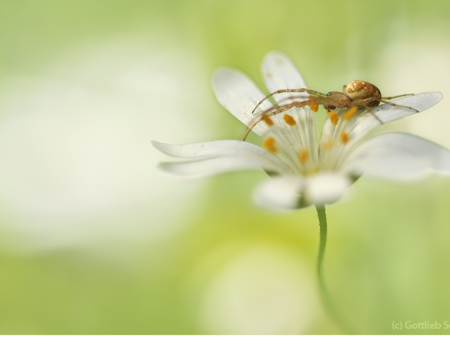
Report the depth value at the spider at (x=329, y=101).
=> 6.2cm
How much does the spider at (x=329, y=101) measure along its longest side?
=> 1.2cm
